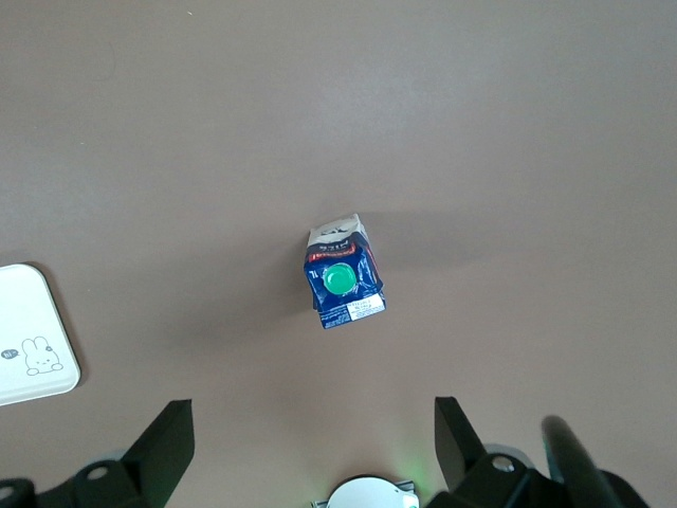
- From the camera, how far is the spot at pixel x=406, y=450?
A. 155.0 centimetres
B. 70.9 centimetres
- B. 70.9 centimetres
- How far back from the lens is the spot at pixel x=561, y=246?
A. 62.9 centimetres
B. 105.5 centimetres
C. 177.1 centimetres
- A. 62.9 centimetres
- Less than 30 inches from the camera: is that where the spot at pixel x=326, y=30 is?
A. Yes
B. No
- A. Yes
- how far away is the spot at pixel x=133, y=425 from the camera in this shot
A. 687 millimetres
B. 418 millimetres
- A. 687 millimetres
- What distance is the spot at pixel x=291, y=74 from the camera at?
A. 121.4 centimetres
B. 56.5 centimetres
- B. 56.5 centimetres
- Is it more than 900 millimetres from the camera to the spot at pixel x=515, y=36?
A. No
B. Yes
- A. No
